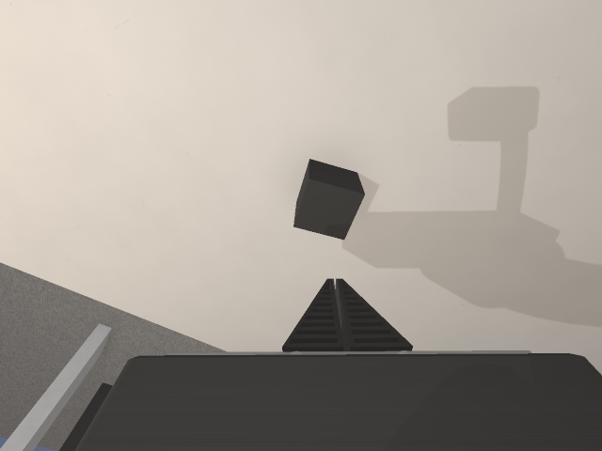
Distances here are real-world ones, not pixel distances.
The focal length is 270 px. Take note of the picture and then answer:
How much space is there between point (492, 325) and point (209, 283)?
14.68 inches

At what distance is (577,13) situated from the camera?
18.6 centimetres

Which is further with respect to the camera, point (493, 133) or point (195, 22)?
point (493, 133)

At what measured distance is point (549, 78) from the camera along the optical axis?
207 millimetres

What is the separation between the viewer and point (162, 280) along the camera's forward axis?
1.119ft

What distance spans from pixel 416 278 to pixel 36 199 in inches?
16.68

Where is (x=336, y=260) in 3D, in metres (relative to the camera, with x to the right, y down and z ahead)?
(0.040, 0.040, 0.312)

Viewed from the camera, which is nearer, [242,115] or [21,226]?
[242,115]

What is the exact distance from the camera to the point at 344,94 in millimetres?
219

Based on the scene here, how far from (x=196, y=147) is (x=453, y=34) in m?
0.222

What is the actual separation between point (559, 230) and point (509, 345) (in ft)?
0.636

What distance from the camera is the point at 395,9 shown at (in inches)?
7.45

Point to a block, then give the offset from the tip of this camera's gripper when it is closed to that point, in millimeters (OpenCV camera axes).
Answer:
(328, 199), offset (6, -50, 84)

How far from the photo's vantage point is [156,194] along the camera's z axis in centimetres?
27.6

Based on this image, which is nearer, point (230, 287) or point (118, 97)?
point (118, 97)

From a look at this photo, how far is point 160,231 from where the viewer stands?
30.0 cm

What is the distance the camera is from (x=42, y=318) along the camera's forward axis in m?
1.744

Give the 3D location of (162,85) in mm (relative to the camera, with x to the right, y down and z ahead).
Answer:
(-112, -114, 221)
